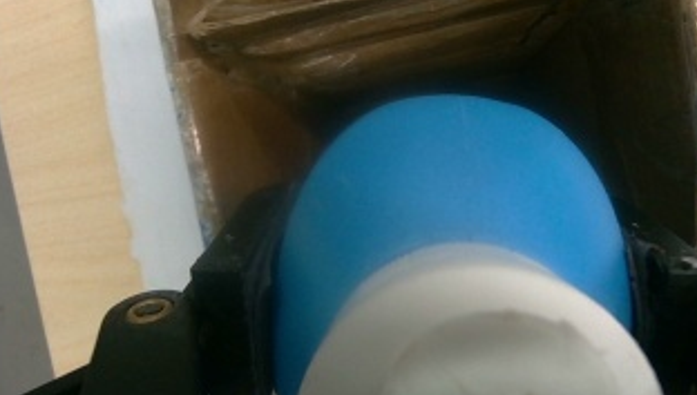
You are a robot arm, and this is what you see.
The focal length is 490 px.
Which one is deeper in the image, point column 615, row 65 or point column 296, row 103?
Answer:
point column 296, row 103
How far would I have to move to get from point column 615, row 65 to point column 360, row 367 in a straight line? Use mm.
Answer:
103 millimetres
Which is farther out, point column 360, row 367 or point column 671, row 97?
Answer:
point column 671, row 97
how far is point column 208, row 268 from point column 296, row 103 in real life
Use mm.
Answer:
106 millimetres
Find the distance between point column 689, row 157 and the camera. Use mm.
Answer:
90 millimetres
